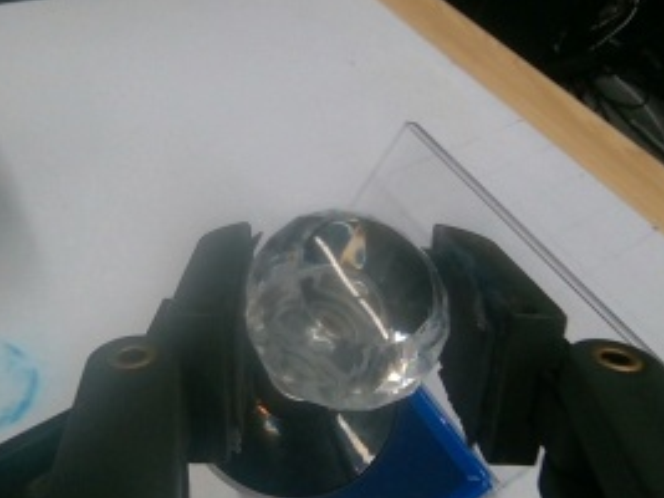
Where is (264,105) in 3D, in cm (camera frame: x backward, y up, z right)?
(-37.3, 9.9, -4.7)

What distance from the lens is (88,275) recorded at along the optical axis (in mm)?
266

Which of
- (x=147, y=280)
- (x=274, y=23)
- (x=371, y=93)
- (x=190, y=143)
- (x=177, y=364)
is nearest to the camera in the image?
(x=177, y=364)

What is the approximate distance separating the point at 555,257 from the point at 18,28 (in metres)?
0.40

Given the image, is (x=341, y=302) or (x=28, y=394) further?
(x=28, y=394)

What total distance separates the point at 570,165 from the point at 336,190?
178 mm

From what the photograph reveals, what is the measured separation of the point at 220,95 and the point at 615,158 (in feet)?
1.02

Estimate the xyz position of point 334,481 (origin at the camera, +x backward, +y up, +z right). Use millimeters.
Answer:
(-105, -46, 0)

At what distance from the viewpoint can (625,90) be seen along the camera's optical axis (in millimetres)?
1853

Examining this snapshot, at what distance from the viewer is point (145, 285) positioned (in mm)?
269

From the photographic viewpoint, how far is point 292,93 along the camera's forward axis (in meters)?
0.39

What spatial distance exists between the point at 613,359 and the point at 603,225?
32.1cm

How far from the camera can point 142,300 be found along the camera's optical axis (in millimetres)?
264

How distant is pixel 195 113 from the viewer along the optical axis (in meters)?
0.36

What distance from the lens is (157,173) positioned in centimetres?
31.7

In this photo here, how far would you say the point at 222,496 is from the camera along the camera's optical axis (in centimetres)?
21.6

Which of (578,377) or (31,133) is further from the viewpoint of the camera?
(31,133)

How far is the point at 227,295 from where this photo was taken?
0.08 meters

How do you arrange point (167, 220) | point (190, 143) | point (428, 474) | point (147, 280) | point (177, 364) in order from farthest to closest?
point (190, 143)
point (167, 220)
point (147, 280)
point (428, 474)
point (177, 364)

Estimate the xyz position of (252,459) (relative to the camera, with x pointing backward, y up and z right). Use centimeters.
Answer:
(-10.2, -4.0, -1.5)

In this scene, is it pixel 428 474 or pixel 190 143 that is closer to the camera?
pixel 428 474

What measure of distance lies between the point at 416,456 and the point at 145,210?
0.19 meters

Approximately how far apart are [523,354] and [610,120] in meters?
1.91
